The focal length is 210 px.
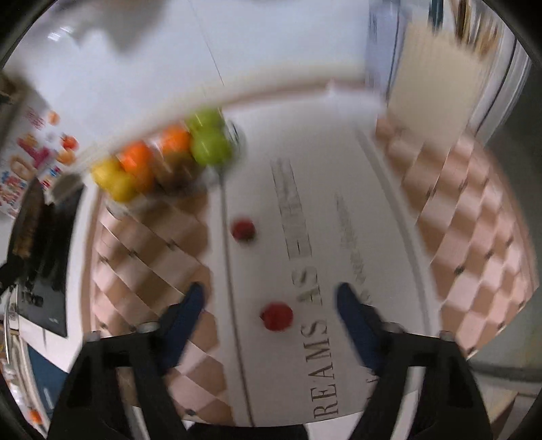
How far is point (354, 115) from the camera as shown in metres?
0.299

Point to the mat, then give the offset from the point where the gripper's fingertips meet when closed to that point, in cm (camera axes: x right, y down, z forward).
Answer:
(339,210), offset (8.6, -6.1, 12.1)

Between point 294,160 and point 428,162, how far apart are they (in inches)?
8.77

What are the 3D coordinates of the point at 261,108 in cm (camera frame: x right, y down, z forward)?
(-1.6, -22.8, 34.7)

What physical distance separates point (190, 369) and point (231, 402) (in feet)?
0.217

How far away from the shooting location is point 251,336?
0.214 metres

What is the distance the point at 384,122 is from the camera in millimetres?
290

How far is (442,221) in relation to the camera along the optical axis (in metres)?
0.218

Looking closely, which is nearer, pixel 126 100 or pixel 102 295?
pixel 102 295

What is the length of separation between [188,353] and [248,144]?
1.039 ft

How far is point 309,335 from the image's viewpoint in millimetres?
204

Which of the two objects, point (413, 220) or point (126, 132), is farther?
point (126, 132)

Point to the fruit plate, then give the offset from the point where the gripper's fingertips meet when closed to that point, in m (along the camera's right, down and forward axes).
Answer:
(217, 176), offset (-0.076, -0.112, 0.156)

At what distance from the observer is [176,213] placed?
0.956ft

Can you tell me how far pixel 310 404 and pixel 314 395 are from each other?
0.013 meters

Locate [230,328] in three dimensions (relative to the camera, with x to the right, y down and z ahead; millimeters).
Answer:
(-46, 114, 221)

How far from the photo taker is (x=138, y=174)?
26.5cm

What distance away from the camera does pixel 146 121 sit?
371 mm
